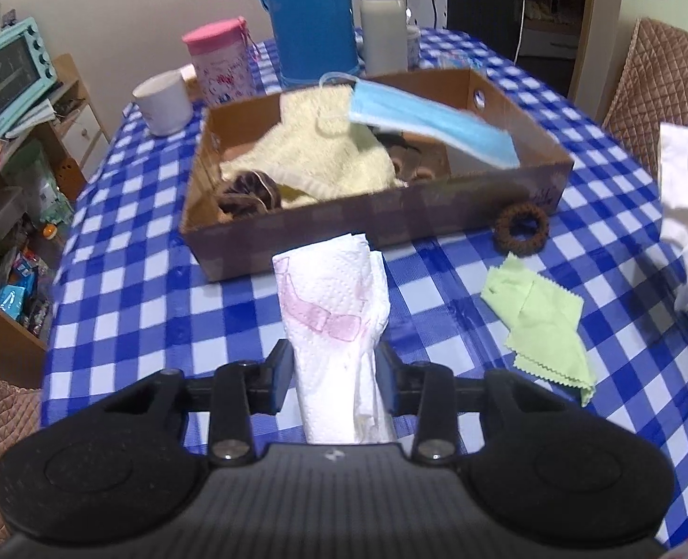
- sensor-to-cream towel at (325, 153) distance: 0.29 m
- direct distance the brown scrunchie at (521, 227)–the blue thermos at (313, 21): 0.38 m
- measured depth of the blue face mask at (429, 125): 0.30 m
- the green cloth at (546, 327) distance from lens: 0.23 m
- the folded white paper napkin at (335, 304) depth value: 0.17 m
- nearer to lens (the white mug at (163, 101) / the brown scrunchie at (521, 227)): The brown scrunchie
- more distant of the pink canister at (224, 61) / the spot at (494, 403): The pink canister at (224, 61)
- closest between the white bottle at (384, 26) and the cardboard box at (325, 228): The cardboard box
